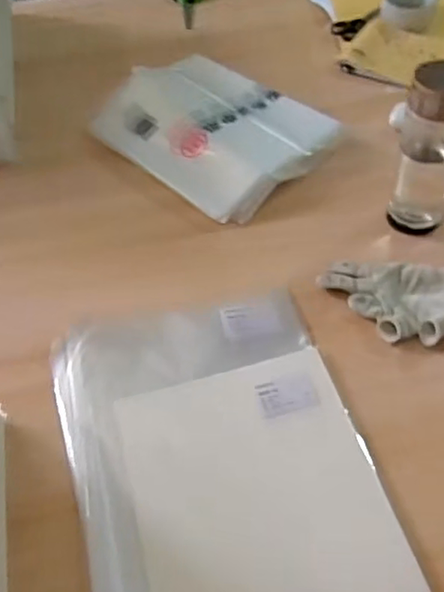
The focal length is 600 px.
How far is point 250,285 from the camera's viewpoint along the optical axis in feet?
2.19

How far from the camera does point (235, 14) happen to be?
107.2cm

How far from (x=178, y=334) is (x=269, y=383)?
0.11 m

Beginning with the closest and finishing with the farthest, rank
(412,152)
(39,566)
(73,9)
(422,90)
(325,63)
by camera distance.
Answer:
(39,566) → (422,90) → (412,152) → (325,63) → (73,9)

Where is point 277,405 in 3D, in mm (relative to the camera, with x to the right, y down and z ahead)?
(54, 105, 568)

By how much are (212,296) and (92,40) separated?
2.001ft

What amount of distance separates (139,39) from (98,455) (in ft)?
2.50

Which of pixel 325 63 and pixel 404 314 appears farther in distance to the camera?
pixel 325 63

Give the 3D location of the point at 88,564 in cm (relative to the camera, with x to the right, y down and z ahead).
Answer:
(-10.8, 21.7, 48.1)

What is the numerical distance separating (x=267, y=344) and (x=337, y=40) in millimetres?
607

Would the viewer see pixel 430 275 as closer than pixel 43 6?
Yes

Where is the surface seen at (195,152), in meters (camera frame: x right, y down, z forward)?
(-0.035, -0.190, 0.799)

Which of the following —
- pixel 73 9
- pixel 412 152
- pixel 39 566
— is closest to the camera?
pixel 39 566

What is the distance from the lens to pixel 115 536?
49.6cm

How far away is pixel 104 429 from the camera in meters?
0.56

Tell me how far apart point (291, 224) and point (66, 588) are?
0.46m

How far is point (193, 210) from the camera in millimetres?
752

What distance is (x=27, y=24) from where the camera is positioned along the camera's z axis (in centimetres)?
105.2

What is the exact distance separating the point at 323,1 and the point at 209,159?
525mm

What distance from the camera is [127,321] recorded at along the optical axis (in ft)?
2.09

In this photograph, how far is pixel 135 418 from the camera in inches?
22.38

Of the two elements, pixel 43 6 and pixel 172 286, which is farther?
pixel 43 6

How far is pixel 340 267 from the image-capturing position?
0.66 metres
